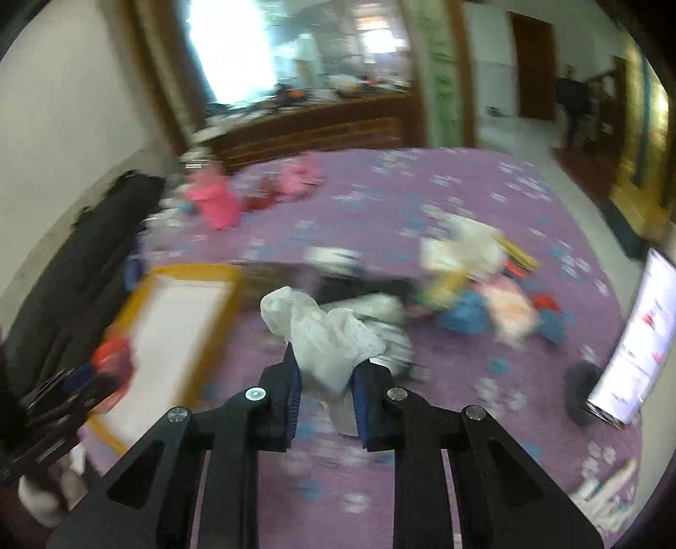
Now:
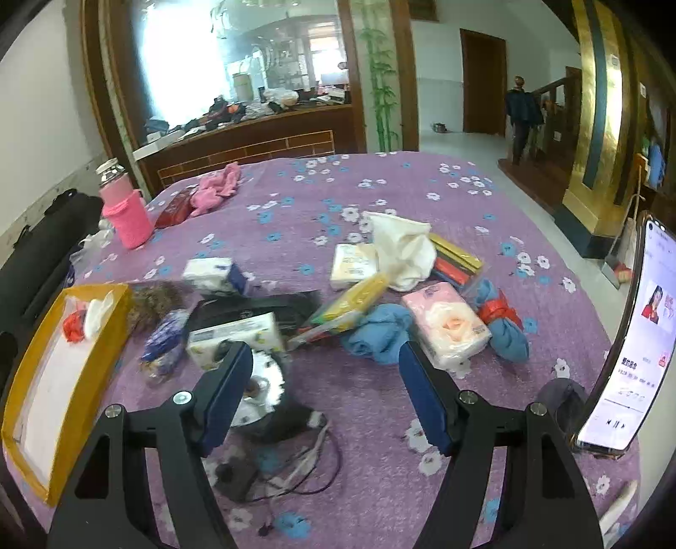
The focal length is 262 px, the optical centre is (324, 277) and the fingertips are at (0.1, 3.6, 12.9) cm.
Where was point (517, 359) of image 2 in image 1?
[558, 342]
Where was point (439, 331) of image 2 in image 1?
[505, 315]
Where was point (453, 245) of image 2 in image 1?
[514, 246]
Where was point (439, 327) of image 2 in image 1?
[505, 312]
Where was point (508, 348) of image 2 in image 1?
[552, 333]
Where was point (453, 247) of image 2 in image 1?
[514, 248]
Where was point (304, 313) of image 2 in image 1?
[406, 294]
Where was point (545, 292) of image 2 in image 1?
[583, 292]
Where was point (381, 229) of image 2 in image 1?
[460, 231]
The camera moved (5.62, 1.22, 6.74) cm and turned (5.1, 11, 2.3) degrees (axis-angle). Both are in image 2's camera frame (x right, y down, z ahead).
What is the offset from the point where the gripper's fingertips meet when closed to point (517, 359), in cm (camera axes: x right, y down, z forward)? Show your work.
Match in image 1: (558, 342)
Lens distortion: too large to triangulate
Estimated depth ≈ 16.3 cm
Right of the camera ≈ 15.9 cm
Down from the camera ≈ 6.7 cm
From the fingertips = (right, down, depth) − fingertips = (15.9, 6.7, 16.3) − (0.1, 3.6, 12.9) = (15.8, 3.1, 3.4) cm
Between the fingers? no
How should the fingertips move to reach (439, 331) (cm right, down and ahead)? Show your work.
Match in image 1: (505, 315)
Lens distortion: too large to triangulate
Estimated depth ≈ 19.4 cm
Right of the camera ≈ 9.3 cm
Down from the camera ≈ 4.4 cm
From the fingertips = (right, down, depth) − fingertips = (9.3, 4.4, 19.4) − (0.1, 3.6, 12.9) = (9.2, 0.8, 6.5) cm
Between the fingers? no
